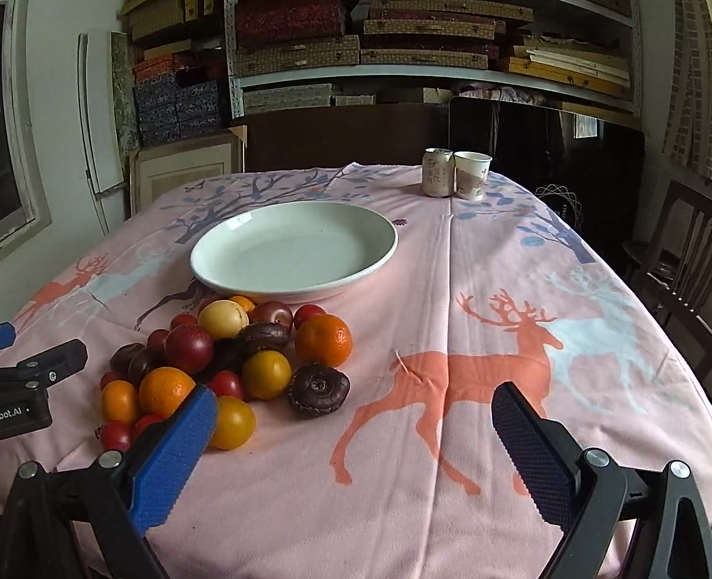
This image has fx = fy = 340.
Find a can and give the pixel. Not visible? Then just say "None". column 437, row 180
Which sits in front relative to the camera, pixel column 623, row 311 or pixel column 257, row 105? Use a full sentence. Of pixel column 623, row 311 and pixel column 257, row 105, the one in front from the camera's view is pixel column 623, row 311.
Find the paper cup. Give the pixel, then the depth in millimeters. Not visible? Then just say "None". column 472, row 174, 598 mm
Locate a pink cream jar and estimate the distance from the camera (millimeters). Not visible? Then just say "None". None
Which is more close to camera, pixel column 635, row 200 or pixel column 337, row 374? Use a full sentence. Of pixel column 635, row 200 and pixel column 337, row 374, nearest the camera position is pixel column 337, row 374.
